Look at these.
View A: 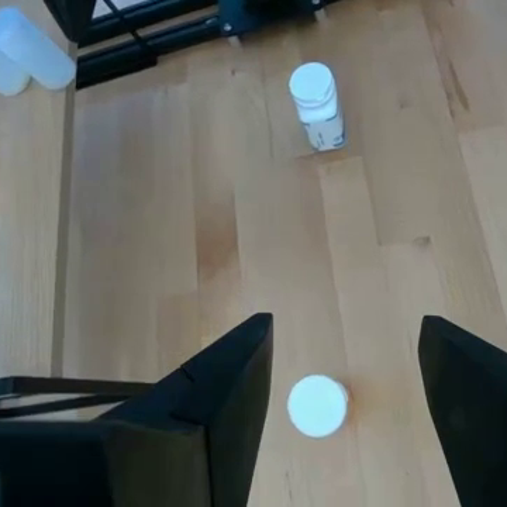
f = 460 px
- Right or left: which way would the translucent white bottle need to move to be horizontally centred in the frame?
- right
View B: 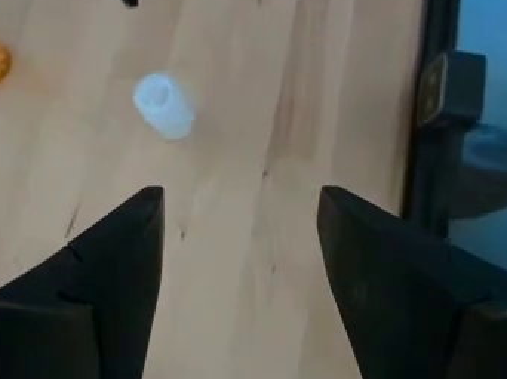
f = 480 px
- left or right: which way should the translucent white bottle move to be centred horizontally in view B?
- right
